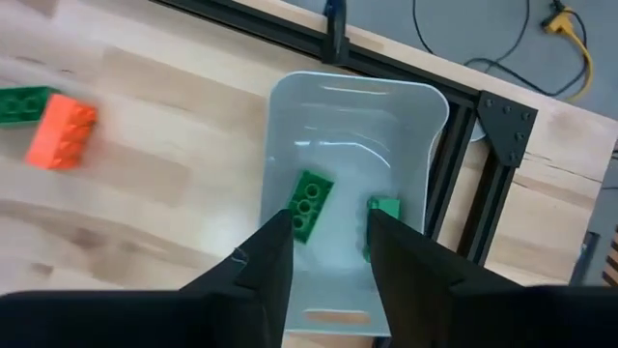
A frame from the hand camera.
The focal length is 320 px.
If the small orange studded plastic brick at (70,116) and the green block at (314,187) exchange spots in this image, where does the small orange studded plastic brick at (70,116) sit relative to the green block at (314,187), right or left?
Answer: right
If a detector's box slid from the green block at (314,187) onto the small orange studded plastic brick at (70,116) by mistake, did it slide left or right?
Answer: left
